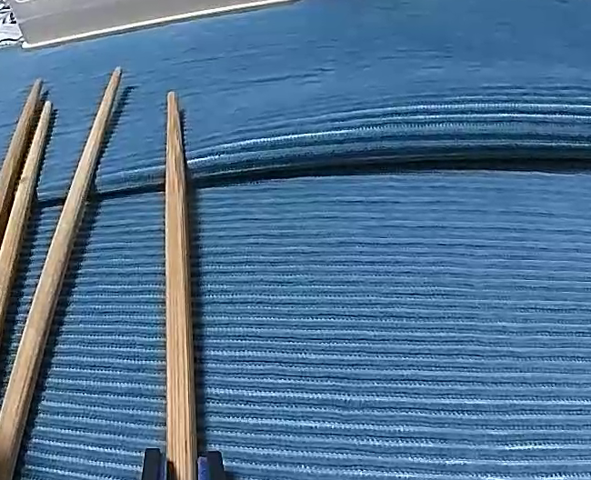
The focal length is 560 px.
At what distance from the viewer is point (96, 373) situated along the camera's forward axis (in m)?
0.147

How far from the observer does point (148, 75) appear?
0.267 meters

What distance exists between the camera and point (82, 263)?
0.181 metres

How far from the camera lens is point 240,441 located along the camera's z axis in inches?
5.06

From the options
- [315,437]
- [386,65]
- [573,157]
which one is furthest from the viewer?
[386,65]

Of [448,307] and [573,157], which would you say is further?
[573,157]

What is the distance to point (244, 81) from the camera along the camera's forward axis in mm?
245

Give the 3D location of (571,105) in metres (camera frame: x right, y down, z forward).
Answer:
(0.103, -0.052, 0.186)

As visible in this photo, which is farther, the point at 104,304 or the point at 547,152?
the point at 547,152

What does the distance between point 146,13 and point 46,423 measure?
0.872 feet

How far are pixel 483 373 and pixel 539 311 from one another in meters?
0.028

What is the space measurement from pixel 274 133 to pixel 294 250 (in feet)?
0.160

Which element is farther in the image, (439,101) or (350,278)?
(439,101)

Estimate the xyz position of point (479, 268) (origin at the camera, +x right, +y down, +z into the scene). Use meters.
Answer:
(0.055, 0.007, 0.161)

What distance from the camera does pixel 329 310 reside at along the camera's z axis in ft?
0.509

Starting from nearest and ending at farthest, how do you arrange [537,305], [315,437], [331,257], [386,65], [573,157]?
[315,437] → [537,305] → [331,257] → [573,157] → [386,65]

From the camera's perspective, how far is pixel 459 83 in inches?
8.13

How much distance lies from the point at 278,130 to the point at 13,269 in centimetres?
10.6

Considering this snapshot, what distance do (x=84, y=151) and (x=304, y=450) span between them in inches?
5.92

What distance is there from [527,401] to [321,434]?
0.175 feet

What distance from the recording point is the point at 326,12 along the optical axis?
298 mm

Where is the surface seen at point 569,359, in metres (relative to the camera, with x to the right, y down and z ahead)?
(0.075, 0.028, 0.135)

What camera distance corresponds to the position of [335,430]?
5.06 inches
